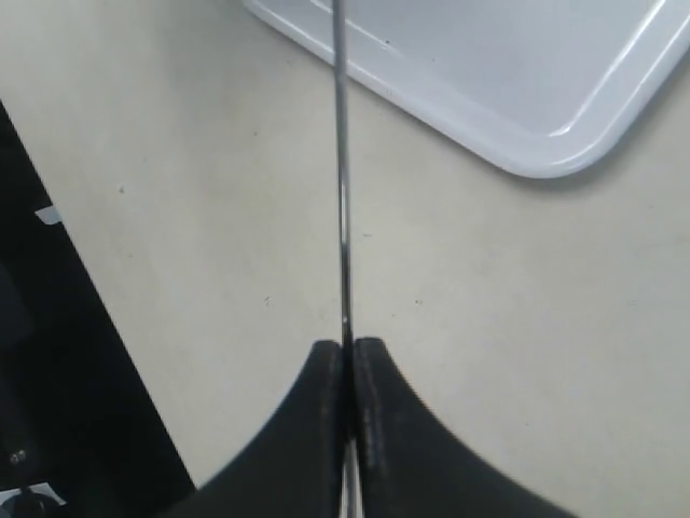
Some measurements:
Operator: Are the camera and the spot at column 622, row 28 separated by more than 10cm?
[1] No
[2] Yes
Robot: 2
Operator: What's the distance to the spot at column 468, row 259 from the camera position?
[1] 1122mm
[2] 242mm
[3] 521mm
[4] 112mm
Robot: 2
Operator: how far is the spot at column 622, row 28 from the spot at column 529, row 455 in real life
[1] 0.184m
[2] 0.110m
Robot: 1
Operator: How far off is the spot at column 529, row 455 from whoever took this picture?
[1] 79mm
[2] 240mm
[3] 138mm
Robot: 2
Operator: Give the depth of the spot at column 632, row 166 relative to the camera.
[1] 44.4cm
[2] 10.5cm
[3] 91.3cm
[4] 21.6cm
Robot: 4
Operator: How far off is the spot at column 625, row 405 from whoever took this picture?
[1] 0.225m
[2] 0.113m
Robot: 1
